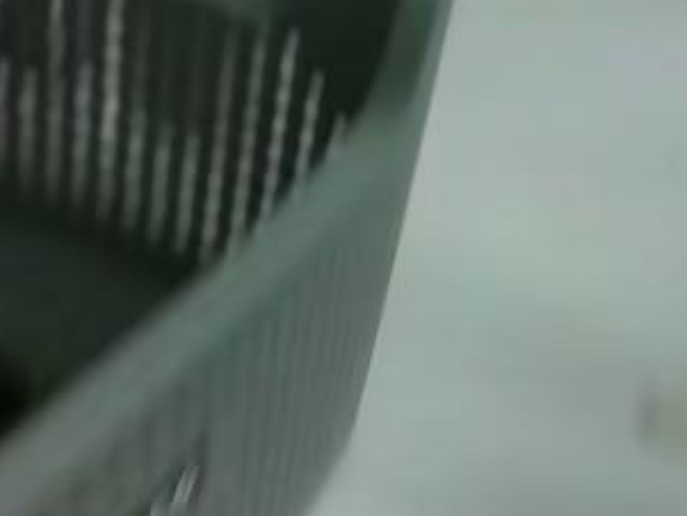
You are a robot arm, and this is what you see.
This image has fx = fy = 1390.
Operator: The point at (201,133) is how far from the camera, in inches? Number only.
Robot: 17.8
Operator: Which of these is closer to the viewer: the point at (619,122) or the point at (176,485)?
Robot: point at (176,485)
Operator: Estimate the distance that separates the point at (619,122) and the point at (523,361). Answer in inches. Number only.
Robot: 8.1
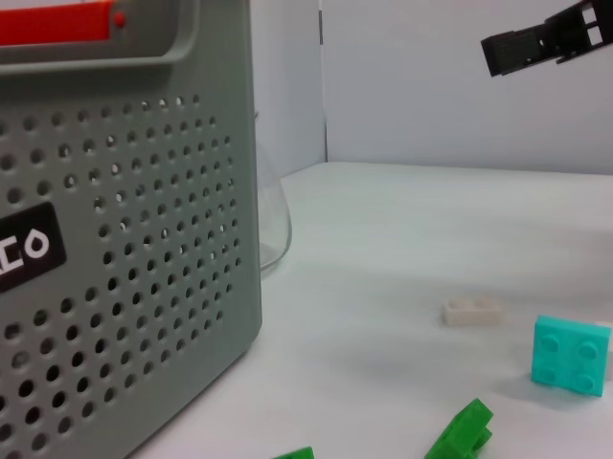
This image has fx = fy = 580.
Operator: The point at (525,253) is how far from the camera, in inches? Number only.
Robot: 17.8
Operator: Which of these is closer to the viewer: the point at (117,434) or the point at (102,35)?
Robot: point at (117,434)
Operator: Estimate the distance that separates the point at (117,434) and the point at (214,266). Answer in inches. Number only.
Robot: 3.3
